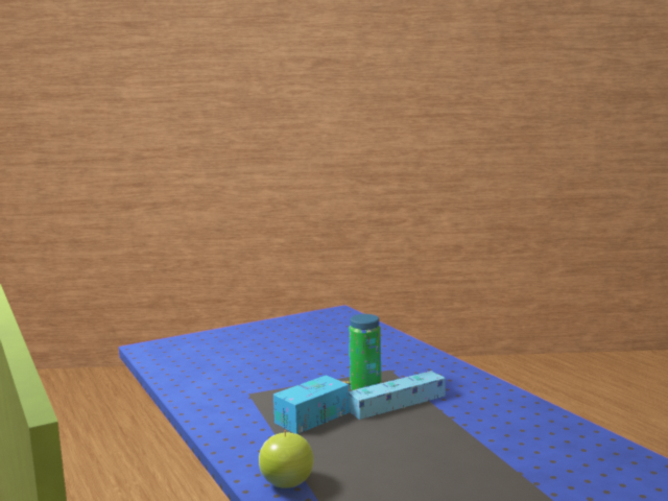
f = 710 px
Q: Estimate how far from the lens the box at pixel 396,395 is.
A: Roughly 4.4 feet from the viewpoint.
Q: For this image, determine the depth of the jar at pixel 364,351.
A: About 4.6 feet from the camera.
Q: If you measured from the camera, how much farther would pixel 365,362 be than pixel 503,484?
A: 1.0 feet, approximately.
Q: Compare the depth of pixel 362,378 and pixel 335,344. Which is farther?
A: Probably pixel 335,344.
Q: What's the depth of pixel 269,475 in this frame?
A: About 3.5 feet.
Q: Quick one: how much further out is pixel 436,397 than pixel 532,453?
A: Close to 0.7 feet.
